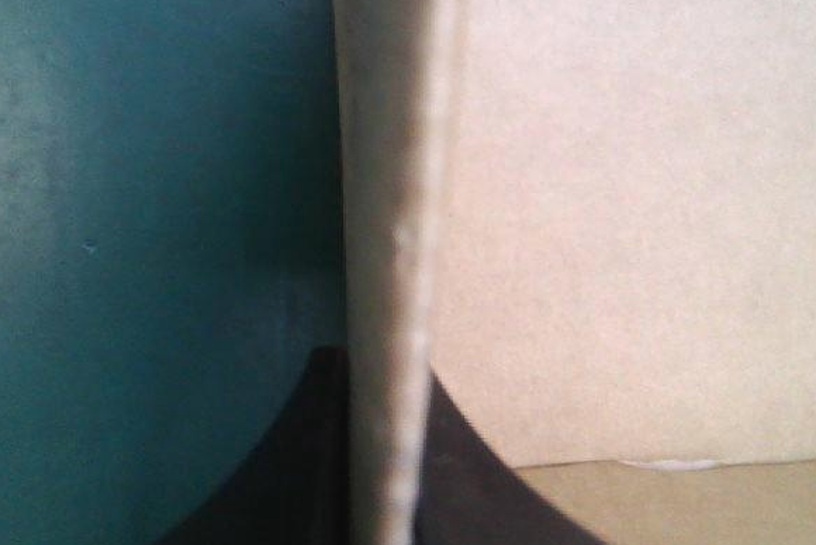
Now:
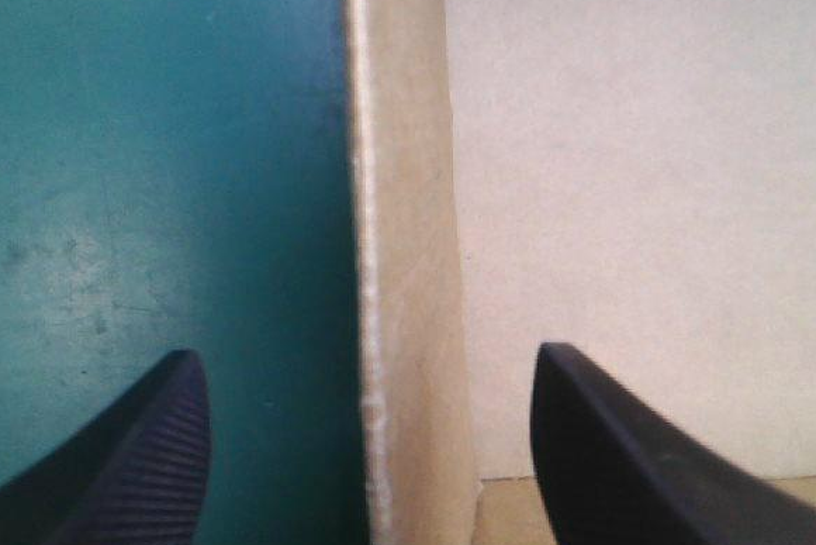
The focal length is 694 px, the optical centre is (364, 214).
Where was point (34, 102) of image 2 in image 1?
out of view
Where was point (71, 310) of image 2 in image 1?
out of view
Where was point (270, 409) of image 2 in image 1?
[111, 263]
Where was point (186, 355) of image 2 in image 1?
on the gripper
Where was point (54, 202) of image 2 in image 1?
out of view
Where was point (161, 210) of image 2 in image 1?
out of view
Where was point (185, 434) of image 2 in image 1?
on the gripper
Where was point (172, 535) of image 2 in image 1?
on the gripper
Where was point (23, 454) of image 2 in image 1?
out of view
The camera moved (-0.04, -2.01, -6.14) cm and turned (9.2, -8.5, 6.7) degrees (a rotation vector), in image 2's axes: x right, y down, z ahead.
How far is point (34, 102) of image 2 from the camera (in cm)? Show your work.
Match in image 1: out of view, so can't triangulate
Depth by eye: about 20.8 cm
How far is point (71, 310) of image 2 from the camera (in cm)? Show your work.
Match in image 1: out of view, so can't triangulate
Depth by eye: about 21.7 cm
